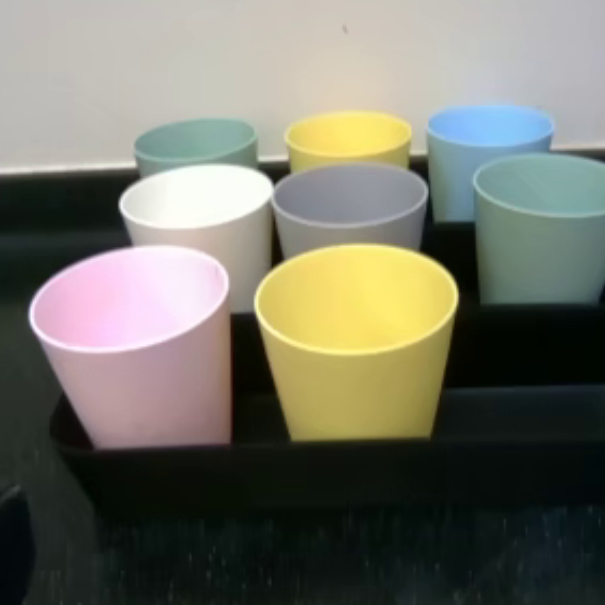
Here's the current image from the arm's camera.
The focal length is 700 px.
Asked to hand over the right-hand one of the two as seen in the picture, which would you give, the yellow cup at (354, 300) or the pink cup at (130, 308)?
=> the yellow cup
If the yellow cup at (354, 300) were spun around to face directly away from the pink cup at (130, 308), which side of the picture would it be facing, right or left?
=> right
